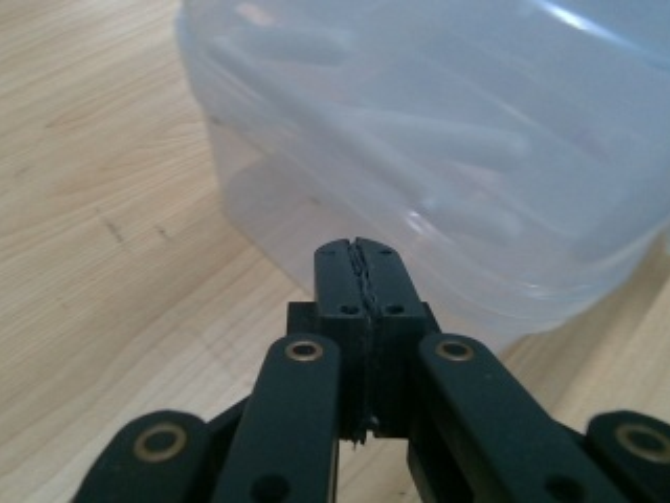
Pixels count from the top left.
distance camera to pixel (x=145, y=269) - 24.2 centimetres
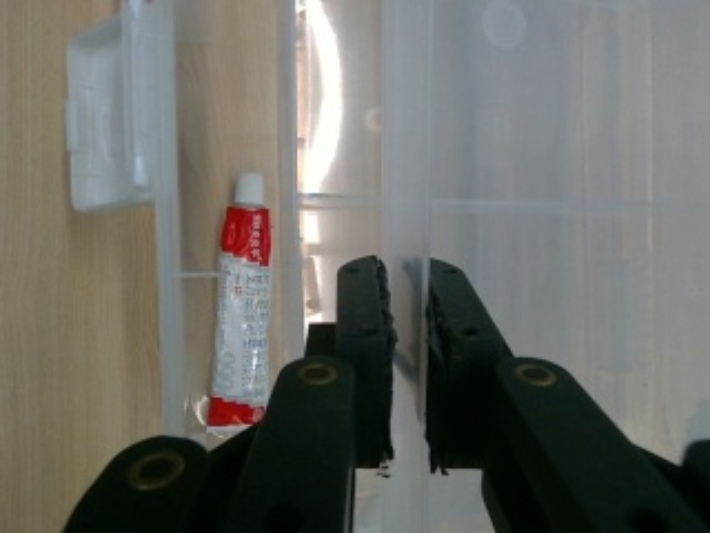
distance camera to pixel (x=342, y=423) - 6.3 centimetres
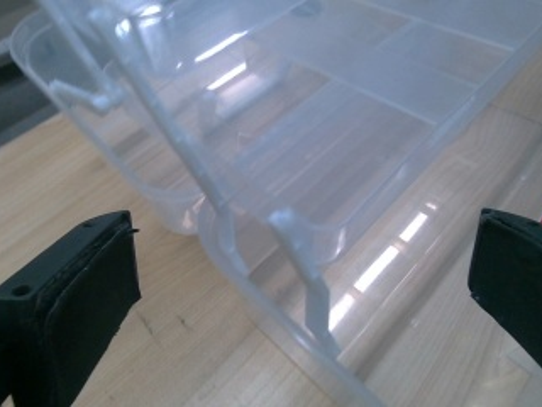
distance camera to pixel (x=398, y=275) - 26.8 centimetres
